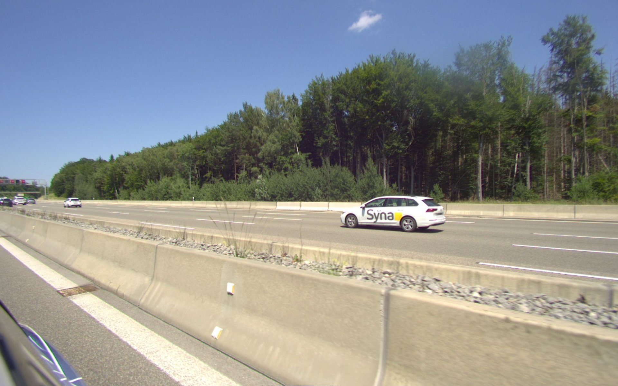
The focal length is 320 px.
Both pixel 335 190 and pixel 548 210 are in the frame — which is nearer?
pixel 548 210

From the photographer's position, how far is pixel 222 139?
235 feet

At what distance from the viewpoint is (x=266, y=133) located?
219 ft

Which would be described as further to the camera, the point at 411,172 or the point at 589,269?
the point at 411,172

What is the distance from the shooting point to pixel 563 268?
20.9 feet

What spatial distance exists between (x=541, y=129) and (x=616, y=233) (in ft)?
139

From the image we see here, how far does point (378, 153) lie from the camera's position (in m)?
67.1

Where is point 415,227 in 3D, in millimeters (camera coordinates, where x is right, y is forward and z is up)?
(4379, 12656, -1369)

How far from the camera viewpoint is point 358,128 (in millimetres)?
62089

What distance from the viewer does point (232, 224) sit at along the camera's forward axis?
17.9m

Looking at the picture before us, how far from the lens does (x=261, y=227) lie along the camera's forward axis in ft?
52.2

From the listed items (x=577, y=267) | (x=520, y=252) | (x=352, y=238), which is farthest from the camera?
(x=352, y=238)

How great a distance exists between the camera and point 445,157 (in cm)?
6095

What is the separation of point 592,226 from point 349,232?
36.9 ft

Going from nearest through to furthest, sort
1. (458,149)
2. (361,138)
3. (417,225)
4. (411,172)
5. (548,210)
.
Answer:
(417,225) → (548,210) → (458,149) → (411,172) → (361,138)

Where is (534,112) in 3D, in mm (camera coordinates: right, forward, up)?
(30460, 42407, 10228)

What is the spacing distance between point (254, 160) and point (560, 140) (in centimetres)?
5578

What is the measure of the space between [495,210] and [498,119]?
4081 centimetres

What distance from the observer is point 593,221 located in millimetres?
16996

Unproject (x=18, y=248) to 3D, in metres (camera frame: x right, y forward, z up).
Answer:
(-8.59, 9.66, -1.66)

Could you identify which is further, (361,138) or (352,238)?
(361,138)

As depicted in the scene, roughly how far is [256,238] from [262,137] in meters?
57.5

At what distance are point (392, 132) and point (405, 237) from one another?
49.2 m
